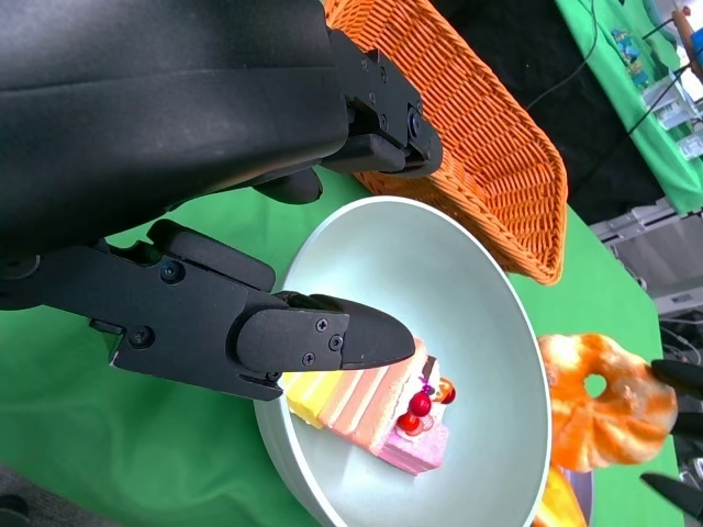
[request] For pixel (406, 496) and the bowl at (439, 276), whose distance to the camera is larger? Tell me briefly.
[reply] I'd go with the bowl at (439, 276).
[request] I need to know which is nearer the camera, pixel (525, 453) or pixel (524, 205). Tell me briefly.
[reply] pixel (525, 453)
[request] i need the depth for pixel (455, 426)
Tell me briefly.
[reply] The depth is 0.299 meters.
